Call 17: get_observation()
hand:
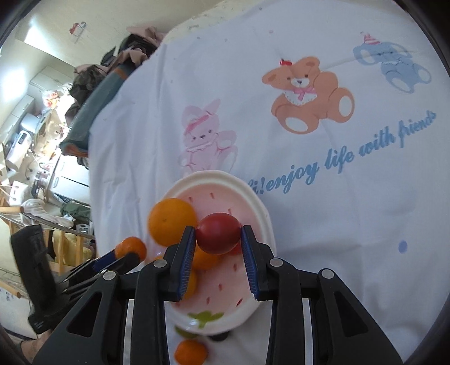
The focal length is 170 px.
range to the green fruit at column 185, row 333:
15 centimetres
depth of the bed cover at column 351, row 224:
11 centimetres
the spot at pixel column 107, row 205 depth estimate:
37 centimetres
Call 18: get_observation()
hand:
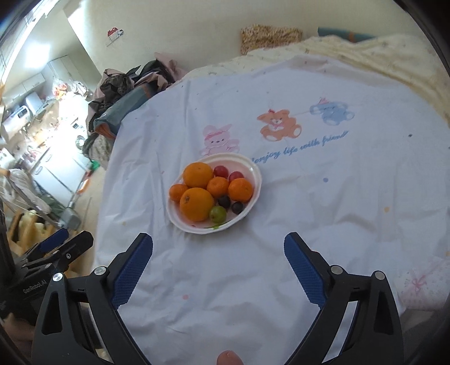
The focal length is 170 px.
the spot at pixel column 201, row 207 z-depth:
30 centimetres
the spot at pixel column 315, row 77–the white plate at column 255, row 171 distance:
53 centimetres
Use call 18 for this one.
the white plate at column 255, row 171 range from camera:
33 centimetres
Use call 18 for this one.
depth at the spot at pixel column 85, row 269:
102 centimetres
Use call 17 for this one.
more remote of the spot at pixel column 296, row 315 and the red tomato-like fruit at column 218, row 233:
The red tomato-like fruit at column 218, row 233
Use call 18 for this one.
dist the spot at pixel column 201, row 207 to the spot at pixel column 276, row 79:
60 centimetres
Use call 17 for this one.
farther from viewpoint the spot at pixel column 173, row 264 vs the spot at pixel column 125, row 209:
The spot at pixel column 125, row 209
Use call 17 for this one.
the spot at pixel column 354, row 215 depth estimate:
11 centimetres
